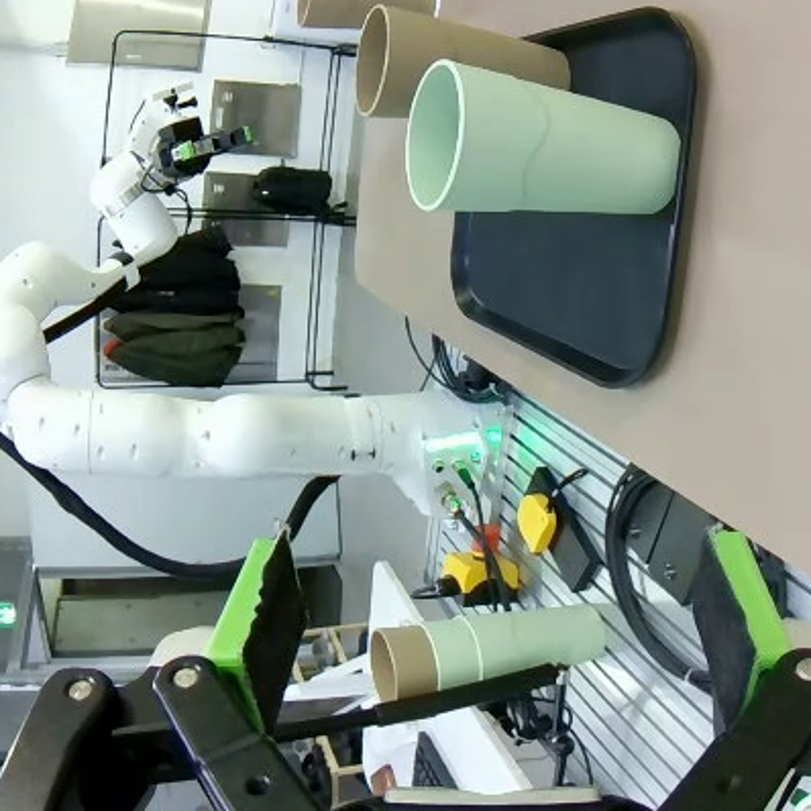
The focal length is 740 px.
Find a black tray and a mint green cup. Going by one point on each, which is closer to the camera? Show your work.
Black tray: at (606, 274), depth ≈ 53.1 cm
Mint green cup: at (543, 139), depth ≈ 39.5 cm
Comparison: 39.5 < 53.1
Answer: mint green cup
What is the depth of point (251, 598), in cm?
11.7
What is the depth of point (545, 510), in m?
0.841
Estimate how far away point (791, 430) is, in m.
0.375
